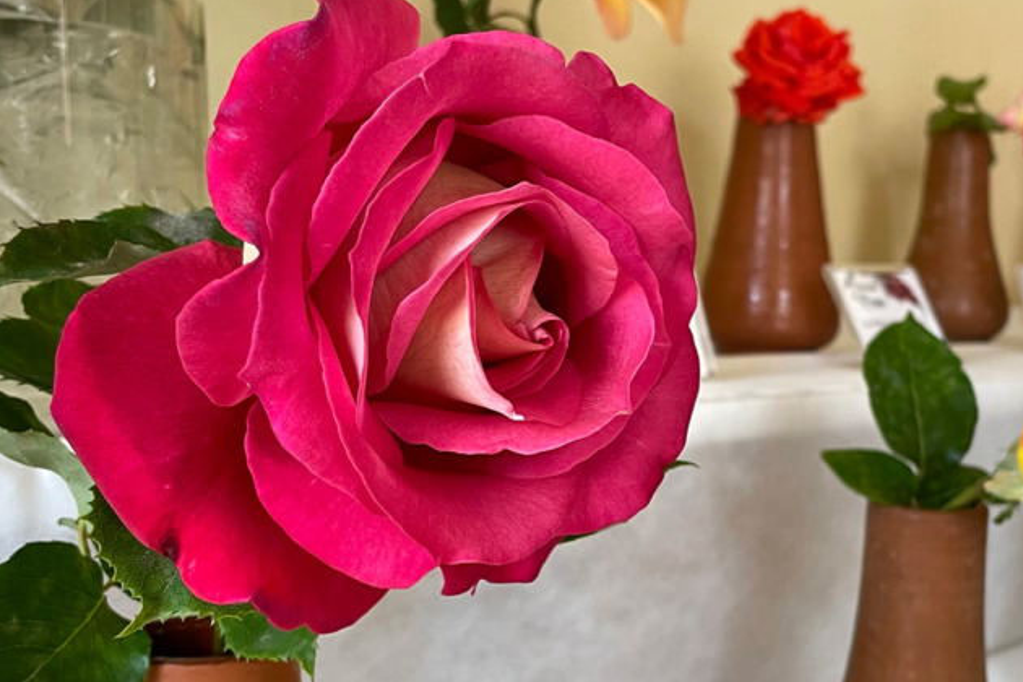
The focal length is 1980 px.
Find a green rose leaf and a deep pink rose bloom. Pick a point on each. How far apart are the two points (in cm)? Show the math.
Green rose leaf: at (96, 246), depth ≈ 38.6 cm
Deep pink rose bloom: at (398, 319), depth ≈ 35.2 cm
Difference across the image ≈ 6.6 cm
Depth difference = 38.6 - 35.2 = 3.4 cm
Straight-line distance = √(difference across the image² + depth difference²) = √(6.6² + 3.4²) = 7.4 cm
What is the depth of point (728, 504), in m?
0.74
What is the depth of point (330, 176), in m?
0.35
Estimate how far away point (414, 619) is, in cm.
63.7
